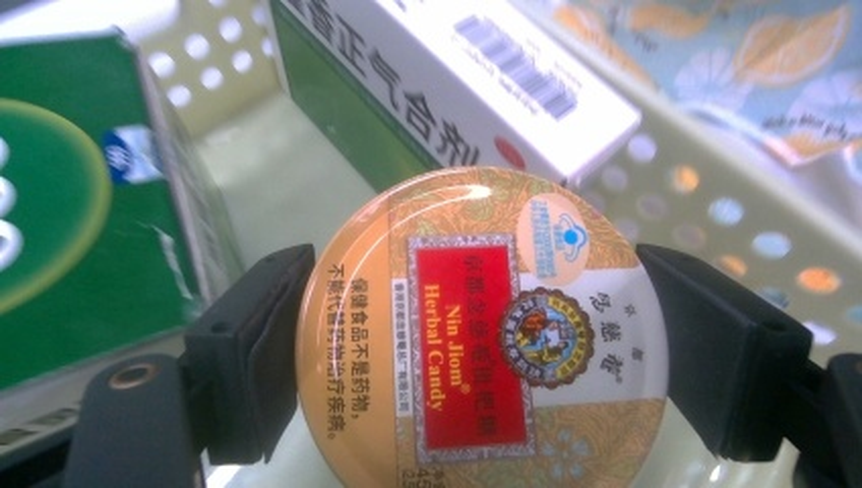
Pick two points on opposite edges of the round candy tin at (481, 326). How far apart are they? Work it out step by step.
Real span ≈ 5.9 cm
Edges: (301, 326), (663, 326)
Apparent span = 663 - 301 = 362 px
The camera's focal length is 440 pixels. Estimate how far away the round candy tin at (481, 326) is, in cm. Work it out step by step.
Depth = focal length × real span / apparent span = 440 × 5.9 / 362 = 7.2 cm
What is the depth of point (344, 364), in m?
0.067
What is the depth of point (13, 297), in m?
0.085
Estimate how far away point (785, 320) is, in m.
0.066
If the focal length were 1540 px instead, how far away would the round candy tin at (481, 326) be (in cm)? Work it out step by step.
Depth = focal length × real span / apparent span = 1540 × 5.9 / 362 = 25.1 cm
